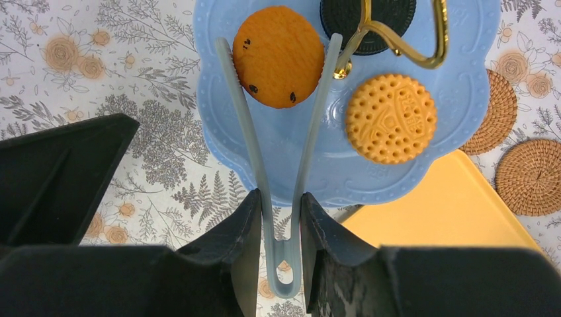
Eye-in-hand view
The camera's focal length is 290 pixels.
* **the orange biscuit at pixel (390, 121) grasp width:** 47 mm.
* **viewer distance to the smooth yellow tray at pixel (452, 212):** 364 mm.
* **sensor-to-orange biscuit at pixel (390, 121) distance:** 148 mm.
